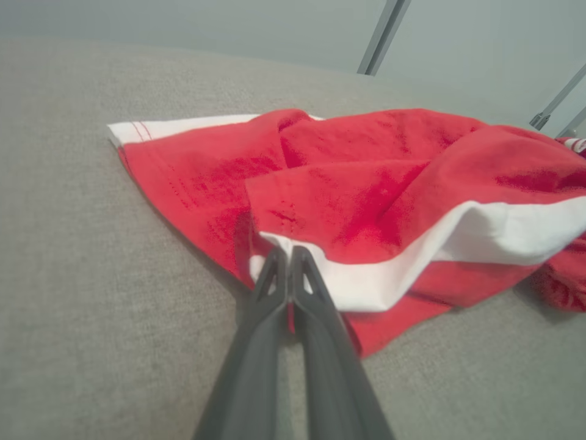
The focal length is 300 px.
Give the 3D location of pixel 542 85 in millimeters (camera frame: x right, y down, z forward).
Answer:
(950, -514, 1111)

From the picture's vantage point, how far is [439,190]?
14.2 centimetres

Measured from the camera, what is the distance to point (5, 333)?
0.096 m

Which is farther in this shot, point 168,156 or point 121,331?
point 168,156

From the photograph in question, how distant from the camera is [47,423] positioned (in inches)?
3.37

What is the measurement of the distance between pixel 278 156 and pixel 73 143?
113 millimetres

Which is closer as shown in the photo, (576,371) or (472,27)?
(576,371)

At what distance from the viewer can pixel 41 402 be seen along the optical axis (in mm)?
88

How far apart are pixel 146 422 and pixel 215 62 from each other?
0.975ft

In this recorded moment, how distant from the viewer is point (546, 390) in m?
0.158

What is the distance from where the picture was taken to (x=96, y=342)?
10.4cm

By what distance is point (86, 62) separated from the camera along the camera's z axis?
0.746 feet

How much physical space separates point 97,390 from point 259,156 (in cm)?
12.5

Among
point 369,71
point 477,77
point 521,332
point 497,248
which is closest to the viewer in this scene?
point 497,248

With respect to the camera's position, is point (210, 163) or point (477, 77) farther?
point (477, 77)

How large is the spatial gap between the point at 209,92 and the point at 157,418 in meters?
0.226

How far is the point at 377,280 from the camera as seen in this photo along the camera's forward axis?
0.136 meters

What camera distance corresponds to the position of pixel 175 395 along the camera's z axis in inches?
3.97

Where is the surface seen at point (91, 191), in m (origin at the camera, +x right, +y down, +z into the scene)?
(-0.099, -0.014, 0.145)

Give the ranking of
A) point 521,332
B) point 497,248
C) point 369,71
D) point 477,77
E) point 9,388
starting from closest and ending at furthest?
1. point 9,388
2. point 497,248
3. point 521,332
4. point 369,71
5. point 477,77

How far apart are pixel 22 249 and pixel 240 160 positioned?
0.335 feet

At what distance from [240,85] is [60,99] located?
0.445 feet

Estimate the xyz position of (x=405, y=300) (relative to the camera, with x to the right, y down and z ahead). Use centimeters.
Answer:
(5.6, 4.0, 14.5)
